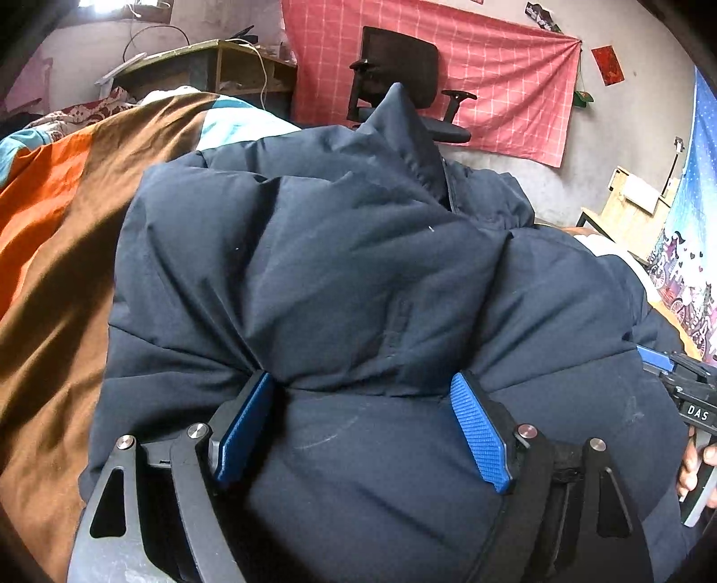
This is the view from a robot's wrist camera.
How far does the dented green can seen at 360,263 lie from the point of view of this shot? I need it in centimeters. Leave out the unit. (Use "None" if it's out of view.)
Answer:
None
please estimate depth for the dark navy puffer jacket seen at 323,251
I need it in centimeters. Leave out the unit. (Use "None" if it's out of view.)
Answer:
10.7
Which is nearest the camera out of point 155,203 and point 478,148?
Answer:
point 155,203
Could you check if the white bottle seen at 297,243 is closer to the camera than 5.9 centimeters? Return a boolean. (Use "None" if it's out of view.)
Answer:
None
